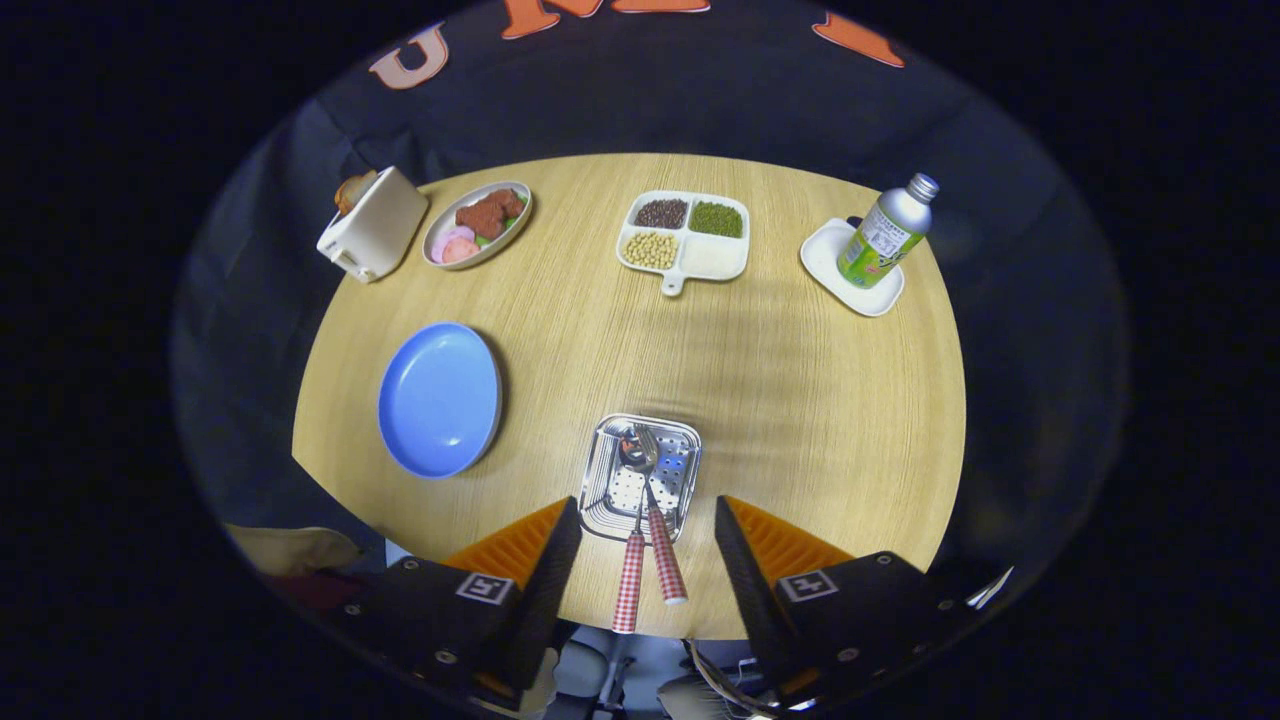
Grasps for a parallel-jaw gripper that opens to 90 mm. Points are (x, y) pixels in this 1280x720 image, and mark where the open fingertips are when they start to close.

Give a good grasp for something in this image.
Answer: [[638, 556], [694, 544]]

